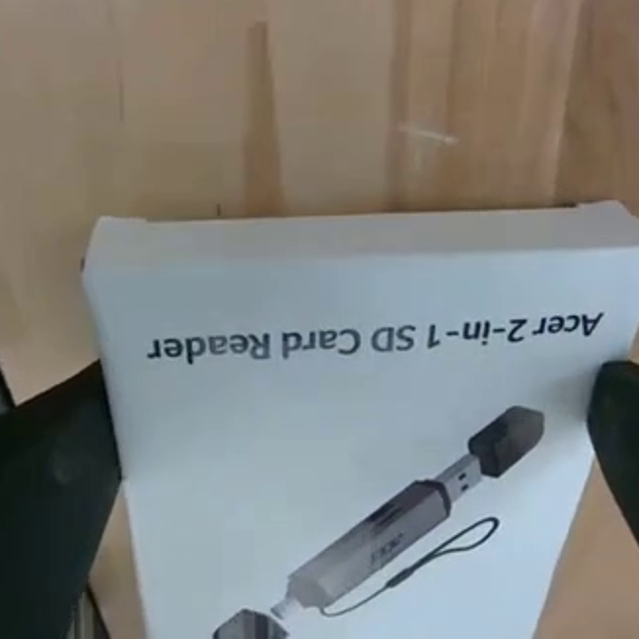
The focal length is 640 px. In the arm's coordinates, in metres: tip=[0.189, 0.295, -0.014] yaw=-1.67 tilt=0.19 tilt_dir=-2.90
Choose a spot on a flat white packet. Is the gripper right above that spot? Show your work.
Flat white packet: pixel (365, 414)
Where the gripper would land: (376, 394)
Error right in the picture ≈ -0.003 m
Error up in the picture ≈ 0.003 m
Picture right, in the arm's axes = (cos(yaw), sin(yaw)) = (cos(-1.67), sin(-1.67)) = (-0.099, -0.995)
Picture up, in the arm's axes = (-sin(yaw), cos(yaw)) = (0.995, -0.099)
Move = error right × picture right + error up × picture up = -0.003 × (-0.099, -0.995) + 0.003 × (0.995, -0.099) = (0.003, 0.003) m
Target = tip + move = (0.189, 0.295) + (0.003, 0.003) = (0.192, 0.298) m
Distance to move = √(0.003² + 0.003²) = 0.004 m
Lined up (within 0.02 m)? 0.004 < 0.02, so yes
